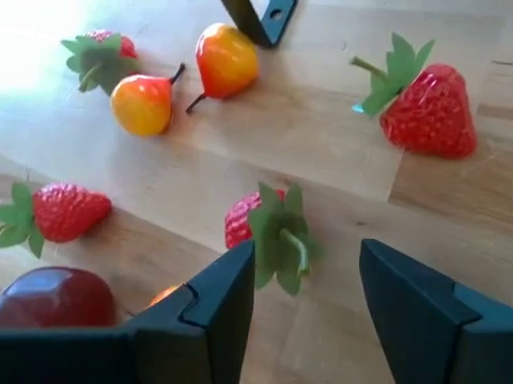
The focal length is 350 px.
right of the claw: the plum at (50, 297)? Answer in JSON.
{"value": false}
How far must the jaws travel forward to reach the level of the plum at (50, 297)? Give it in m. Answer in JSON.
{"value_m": 0.018}
